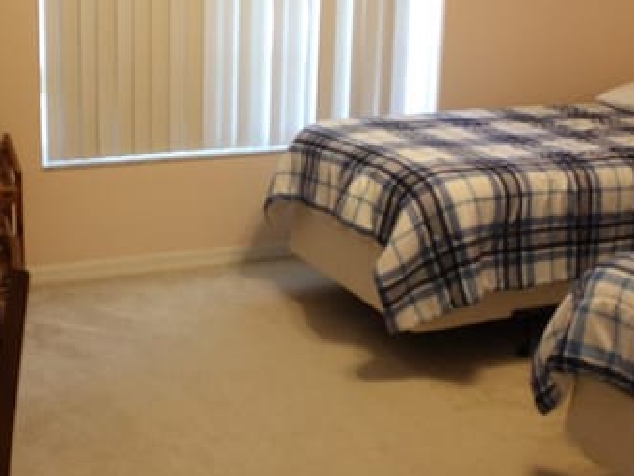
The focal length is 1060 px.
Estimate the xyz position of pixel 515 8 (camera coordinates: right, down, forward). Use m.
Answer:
(0.90, -1.04, 4.89)

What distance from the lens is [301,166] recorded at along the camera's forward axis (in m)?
4.03

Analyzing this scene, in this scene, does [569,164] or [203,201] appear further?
[203,201]

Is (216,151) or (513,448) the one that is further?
(216,151)

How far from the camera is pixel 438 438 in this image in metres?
3.16

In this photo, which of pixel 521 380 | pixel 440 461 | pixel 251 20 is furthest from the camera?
pixel 251 20

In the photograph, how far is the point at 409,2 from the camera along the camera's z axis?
4.63m

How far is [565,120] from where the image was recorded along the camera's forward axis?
14.3 feet

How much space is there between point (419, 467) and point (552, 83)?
2648 millimetres

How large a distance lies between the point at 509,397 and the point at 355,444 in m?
0.61

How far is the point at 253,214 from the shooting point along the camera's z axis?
4565 millimetres

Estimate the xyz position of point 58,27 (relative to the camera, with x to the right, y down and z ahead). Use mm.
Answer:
(-989, -806, 3983)

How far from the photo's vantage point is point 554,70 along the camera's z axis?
5091mm

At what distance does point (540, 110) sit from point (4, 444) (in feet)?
10.4

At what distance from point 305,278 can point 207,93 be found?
0.86 metres

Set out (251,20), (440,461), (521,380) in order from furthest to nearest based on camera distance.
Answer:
(251,20), (521,380), (440,461)

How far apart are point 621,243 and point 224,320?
1408 millimetres

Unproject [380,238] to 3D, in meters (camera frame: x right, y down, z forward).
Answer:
(0.21, 0.00, 3.52)

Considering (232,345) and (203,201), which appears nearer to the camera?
(232,345)

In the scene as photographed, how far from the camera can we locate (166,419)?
10.4 ft

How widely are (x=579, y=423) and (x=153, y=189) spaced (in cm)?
216

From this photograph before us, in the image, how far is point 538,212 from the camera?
3.52 metres

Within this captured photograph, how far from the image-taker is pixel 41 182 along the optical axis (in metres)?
4.11
